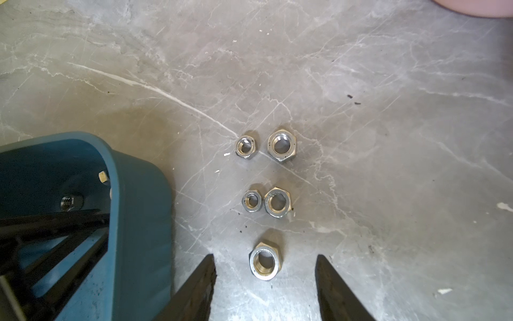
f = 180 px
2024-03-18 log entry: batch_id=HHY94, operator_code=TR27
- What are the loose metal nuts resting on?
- A grey marble-patterned surface
- From the fingertips, how far forward (along the gripper axis) is the loose nut at (264, 262)? Give it in millimetres.
- 34 mm more.
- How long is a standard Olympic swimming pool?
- 50 metres
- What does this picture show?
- Several silver metal nuts lie on a grey marble-patterned surface beside a blue container, with dark gripper fingers at the bottom edge.
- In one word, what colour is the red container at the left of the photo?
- Blue
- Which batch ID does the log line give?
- The batch ID in the log line is HHY94.
